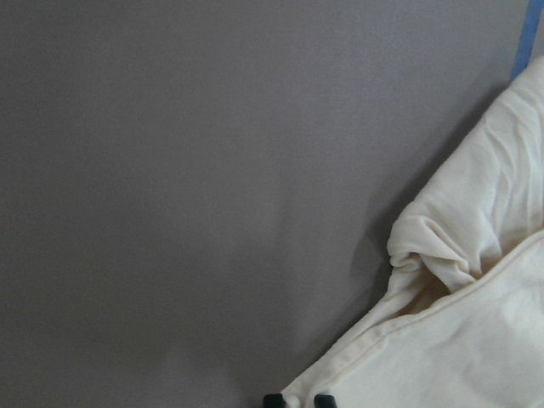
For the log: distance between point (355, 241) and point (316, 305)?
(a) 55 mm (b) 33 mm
(b)

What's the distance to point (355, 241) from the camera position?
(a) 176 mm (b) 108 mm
(a)

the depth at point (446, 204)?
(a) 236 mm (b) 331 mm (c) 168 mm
(c)

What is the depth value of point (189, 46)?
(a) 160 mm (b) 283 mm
(a)

